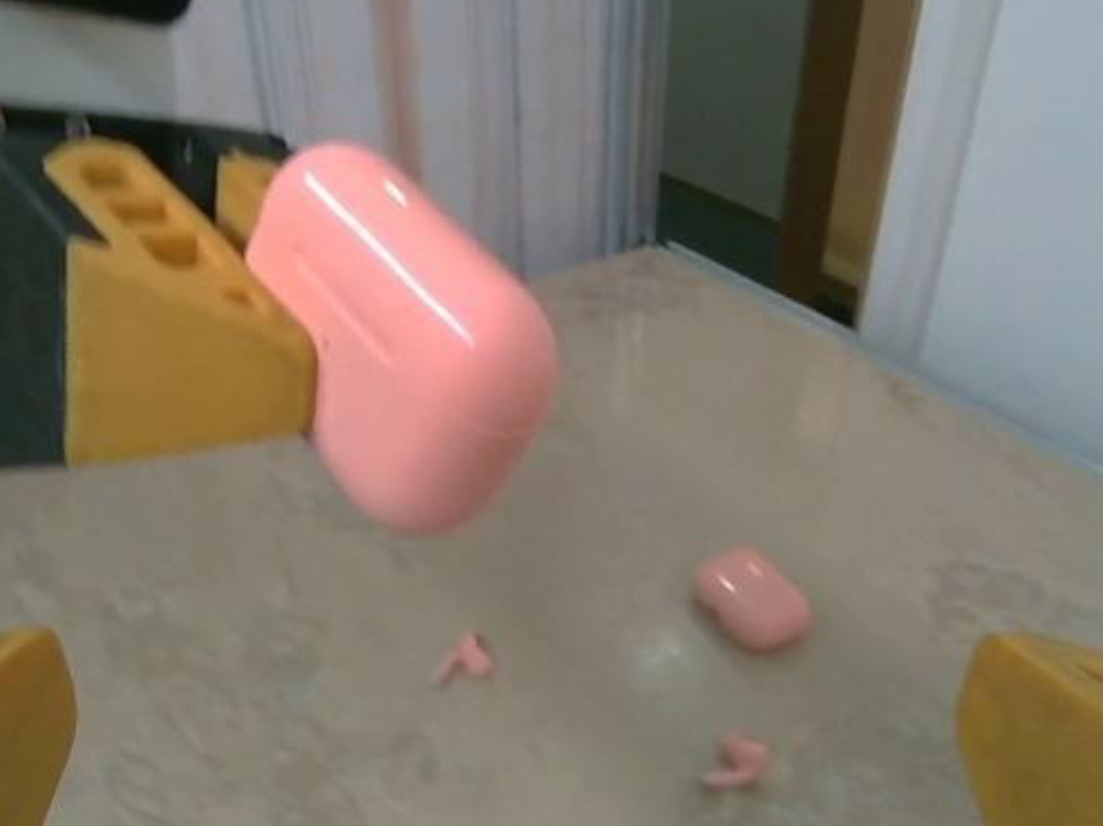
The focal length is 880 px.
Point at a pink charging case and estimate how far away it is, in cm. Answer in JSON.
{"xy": [435, 348], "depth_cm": 11.8}
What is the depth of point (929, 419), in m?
0.62
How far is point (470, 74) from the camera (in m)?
0.79
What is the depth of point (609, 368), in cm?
69.6
